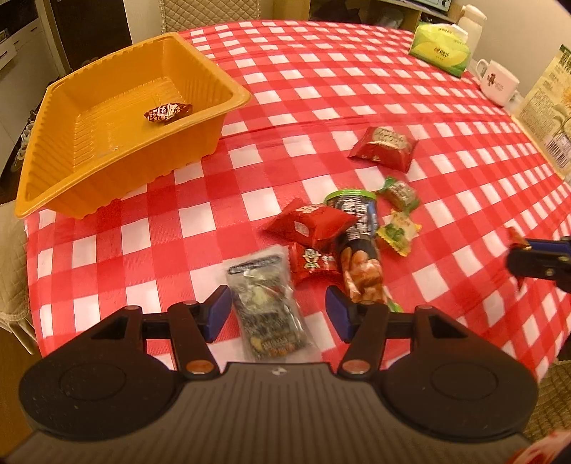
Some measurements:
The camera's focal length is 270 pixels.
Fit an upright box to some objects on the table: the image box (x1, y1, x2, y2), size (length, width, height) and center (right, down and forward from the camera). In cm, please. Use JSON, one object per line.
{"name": "red snack packet", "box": [266, 198, 357, 250], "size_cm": [5.3, 4.2, 3.6], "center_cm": [1.6, -0.7, 19.8]}
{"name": "yellow food package", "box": [377, 210, 422, 257], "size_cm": [4.0, 3.2, 1.5], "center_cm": [9.8, 0.0, 21.3]}

